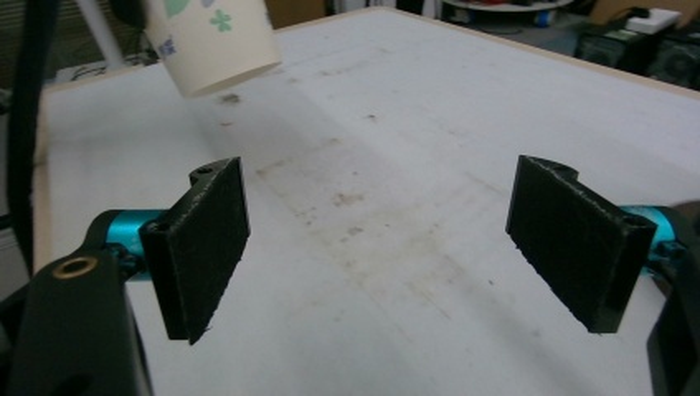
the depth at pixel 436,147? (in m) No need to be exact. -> 0.29 meters or so.
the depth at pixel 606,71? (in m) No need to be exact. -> 0.38 meters or so.
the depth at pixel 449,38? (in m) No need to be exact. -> 0.48 meters or so.
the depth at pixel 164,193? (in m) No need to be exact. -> 0.26 meters or so.
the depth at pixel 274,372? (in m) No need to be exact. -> 0.16 meters or so.
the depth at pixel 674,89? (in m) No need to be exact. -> 0.34 meters or so.
